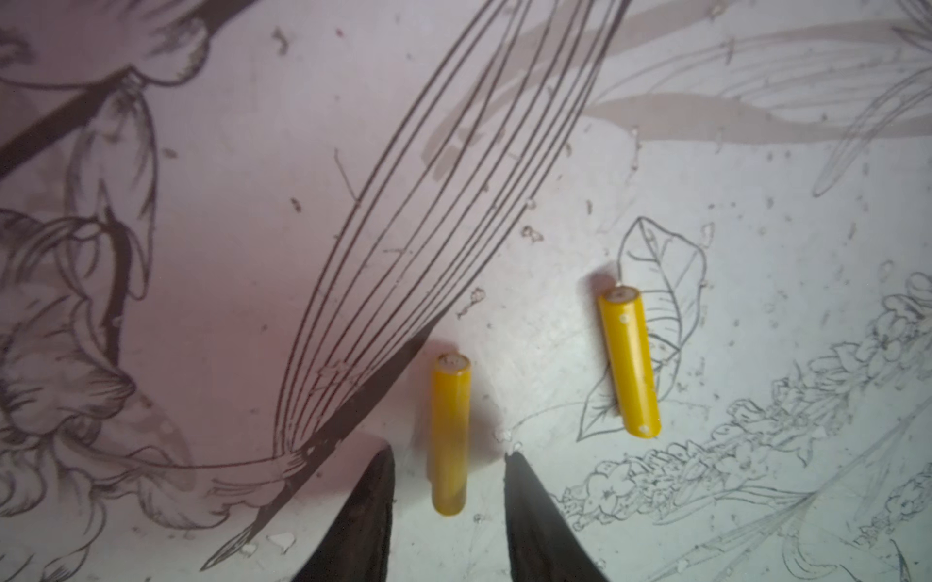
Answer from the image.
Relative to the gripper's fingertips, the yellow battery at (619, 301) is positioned 46 mm right, 46 mm up and 12 mm forward.
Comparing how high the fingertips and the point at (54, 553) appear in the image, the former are higher.
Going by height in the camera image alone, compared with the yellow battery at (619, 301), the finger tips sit lower.
